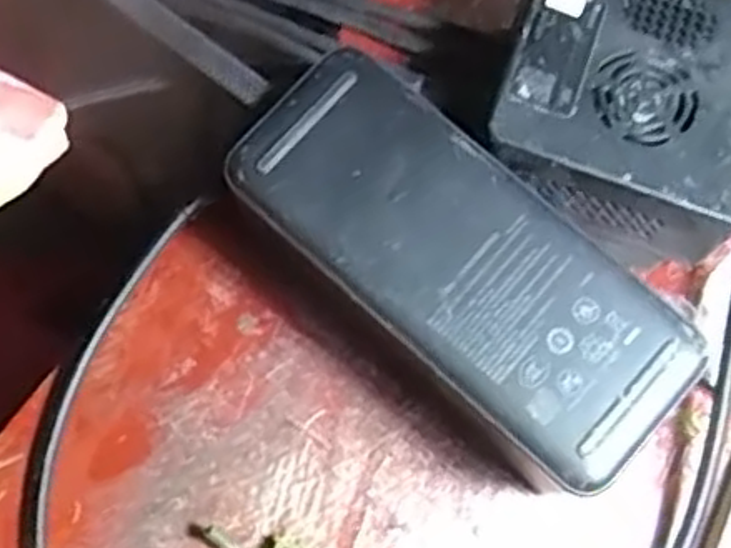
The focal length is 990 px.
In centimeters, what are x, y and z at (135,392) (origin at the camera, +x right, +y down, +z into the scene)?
(-6.8, 3.5, 29.2)

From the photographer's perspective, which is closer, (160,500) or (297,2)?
(160,500)

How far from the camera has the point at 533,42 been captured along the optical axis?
0.281 m

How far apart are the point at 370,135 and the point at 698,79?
0.094m

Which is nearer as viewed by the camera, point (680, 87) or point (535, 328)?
point (535, 328)

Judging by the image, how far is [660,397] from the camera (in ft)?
0.814

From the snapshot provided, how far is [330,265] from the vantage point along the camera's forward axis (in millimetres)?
257

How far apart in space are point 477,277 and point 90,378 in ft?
0.392

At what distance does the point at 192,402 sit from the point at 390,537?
6.9cm

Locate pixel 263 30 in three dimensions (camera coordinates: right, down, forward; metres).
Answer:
(-0.033, -0.080, 0.325)

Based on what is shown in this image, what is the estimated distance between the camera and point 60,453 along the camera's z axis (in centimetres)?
28.4

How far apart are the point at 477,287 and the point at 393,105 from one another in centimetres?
5.4

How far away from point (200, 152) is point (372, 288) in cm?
83.3

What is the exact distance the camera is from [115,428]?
11.33 inches

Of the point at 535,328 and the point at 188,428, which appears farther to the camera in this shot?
the point at 188,428

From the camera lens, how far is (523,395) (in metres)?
0.247

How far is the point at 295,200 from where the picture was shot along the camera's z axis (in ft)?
0.853

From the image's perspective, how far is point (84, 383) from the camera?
29.1 cm

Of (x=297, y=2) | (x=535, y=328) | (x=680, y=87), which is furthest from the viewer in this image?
(x=297, y=2)

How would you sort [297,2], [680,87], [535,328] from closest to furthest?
[535,328]
[680,87]
[297,2]

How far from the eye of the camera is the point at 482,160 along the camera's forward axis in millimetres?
261

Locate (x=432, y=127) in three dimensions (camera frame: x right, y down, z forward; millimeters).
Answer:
(17, -39, 263)
